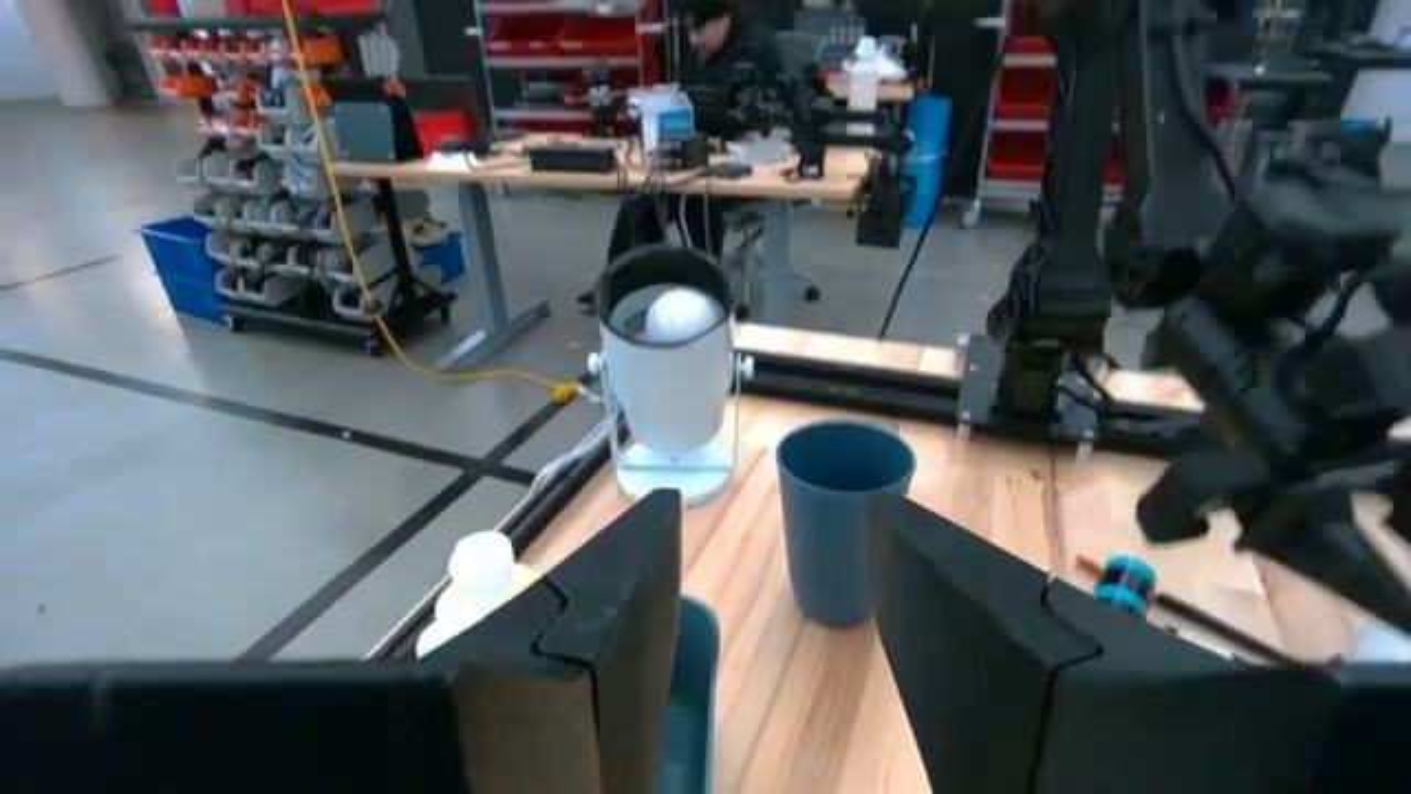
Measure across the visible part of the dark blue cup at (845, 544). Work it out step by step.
True size ≈ 13.4 cm
Edge pixels: (845, 422), (845, 625)
Size in the image = 625 - 422 = 203 px
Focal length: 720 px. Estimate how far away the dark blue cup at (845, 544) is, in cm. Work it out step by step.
Depth = focal length · true size / size in the image = 720 · 13.4 / 203 = 47.5 cm
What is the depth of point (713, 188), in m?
2.01
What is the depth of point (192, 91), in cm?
274.3
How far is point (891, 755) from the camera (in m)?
0.40
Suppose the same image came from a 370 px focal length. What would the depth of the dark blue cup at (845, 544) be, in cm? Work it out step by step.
Depth = focal length · true size / size in the image = 370 · 13.4 / 203 = 24.4 cm
